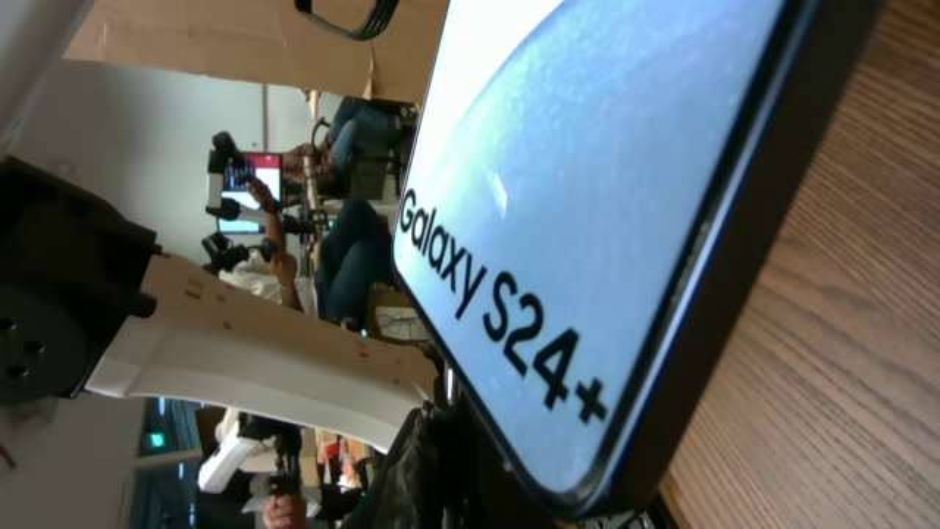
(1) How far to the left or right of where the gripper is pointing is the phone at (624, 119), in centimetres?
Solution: 1.5 centimetres right
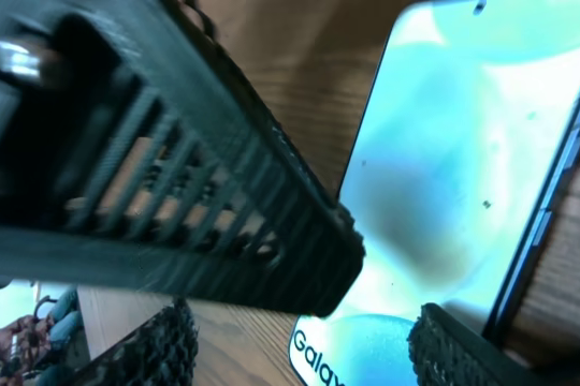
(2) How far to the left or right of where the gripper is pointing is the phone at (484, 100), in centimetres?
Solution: 5.2 centimetres right
